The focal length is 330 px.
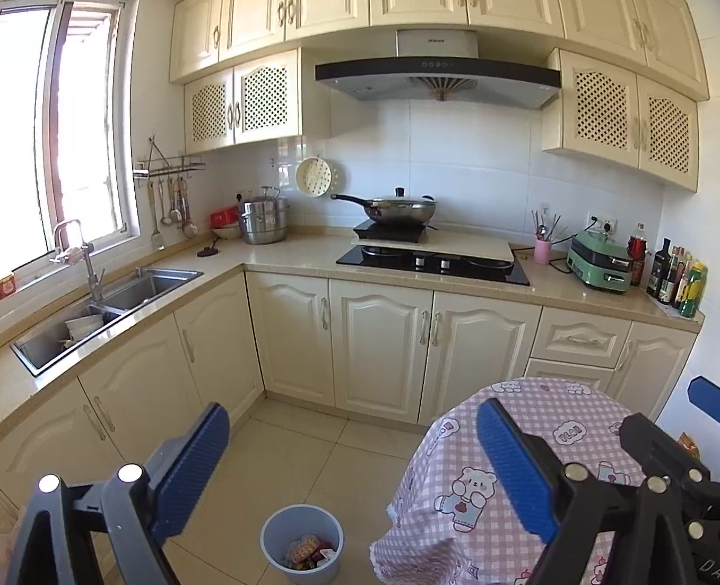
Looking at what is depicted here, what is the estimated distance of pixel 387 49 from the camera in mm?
1178

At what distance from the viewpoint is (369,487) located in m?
1.174

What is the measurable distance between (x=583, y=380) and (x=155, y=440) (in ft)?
5.425

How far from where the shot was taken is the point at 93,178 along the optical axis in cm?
113.7

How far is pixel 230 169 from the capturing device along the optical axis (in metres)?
1.858

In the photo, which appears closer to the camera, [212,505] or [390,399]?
[212,505]

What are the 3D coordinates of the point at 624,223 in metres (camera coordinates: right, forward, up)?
(1.357, 1.245, 0.383)

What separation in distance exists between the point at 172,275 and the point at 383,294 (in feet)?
3.014

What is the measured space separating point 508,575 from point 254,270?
1.355m

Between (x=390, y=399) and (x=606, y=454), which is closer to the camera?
(x=606, y=454)

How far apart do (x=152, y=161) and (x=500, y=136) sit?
1739mm

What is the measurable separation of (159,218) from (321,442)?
1414 millimetres

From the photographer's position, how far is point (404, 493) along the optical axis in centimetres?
67.4

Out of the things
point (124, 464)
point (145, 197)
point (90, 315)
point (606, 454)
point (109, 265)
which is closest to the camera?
point (606, 454)

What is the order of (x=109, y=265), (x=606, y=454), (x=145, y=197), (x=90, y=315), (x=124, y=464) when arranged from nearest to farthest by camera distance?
(x=606, y=454) → (x=124, y=464) → (x=90, y=315) → (x=109, y=265) → (x=145, y=197)

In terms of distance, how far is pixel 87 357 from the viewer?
65.7cm

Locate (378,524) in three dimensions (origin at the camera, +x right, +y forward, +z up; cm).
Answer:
(7.4, 100.1, -86.7)

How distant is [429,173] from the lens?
153.0cm

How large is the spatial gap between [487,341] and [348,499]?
0.829 m

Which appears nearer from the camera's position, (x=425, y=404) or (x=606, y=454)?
(x=606, y=454)

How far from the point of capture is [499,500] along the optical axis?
0.427 meters

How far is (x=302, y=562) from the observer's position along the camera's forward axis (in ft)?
2.634

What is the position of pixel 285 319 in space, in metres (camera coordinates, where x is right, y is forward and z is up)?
(-0.327, 1.412, -0.116)
